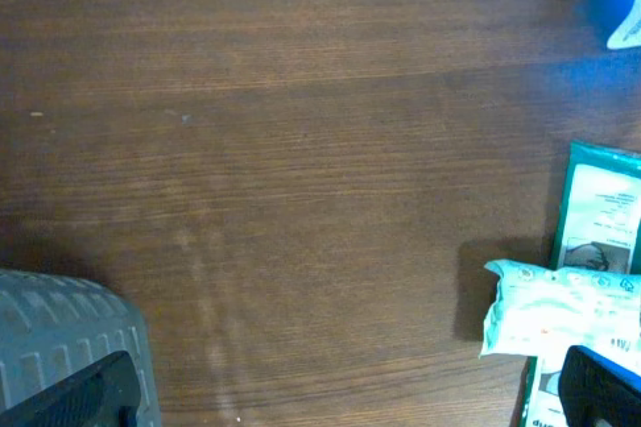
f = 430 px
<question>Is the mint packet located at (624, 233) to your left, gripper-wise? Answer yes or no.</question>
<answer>No</answer>
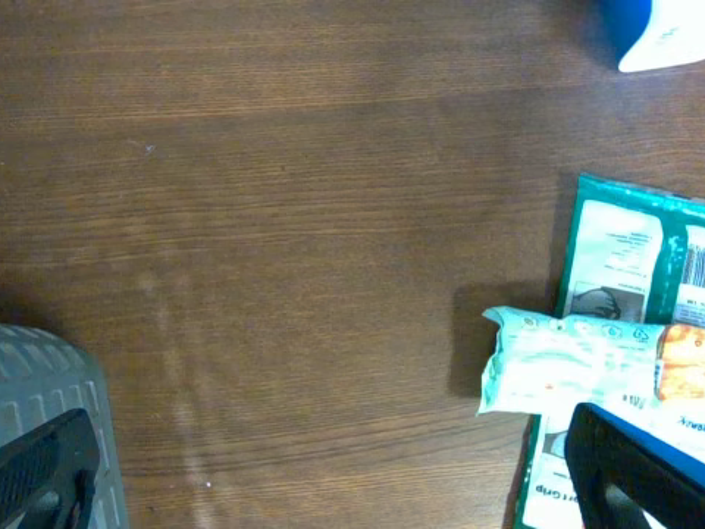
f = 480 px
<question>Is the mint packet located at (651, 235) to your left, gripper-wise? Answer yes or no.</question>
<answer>No</answer>
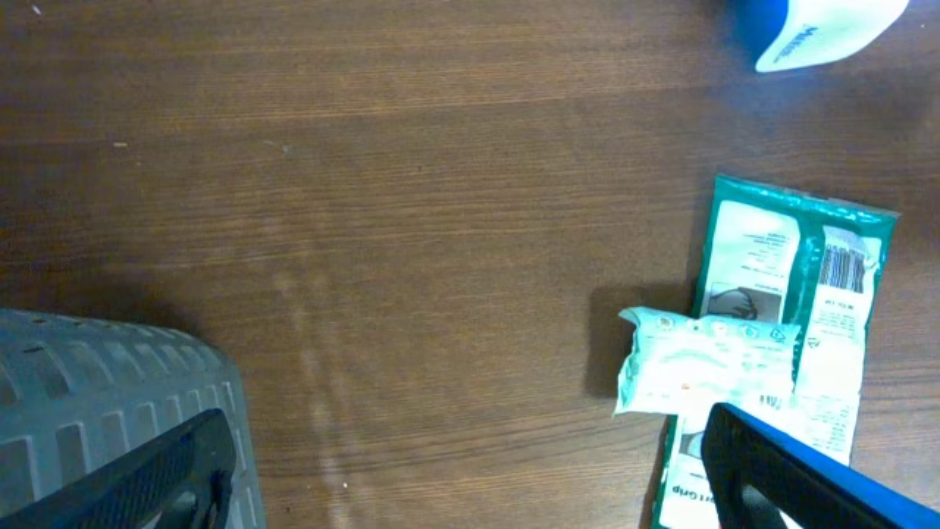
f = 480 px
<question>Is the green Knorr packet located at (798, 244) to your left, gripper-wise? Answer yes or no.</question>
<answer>No</answer>
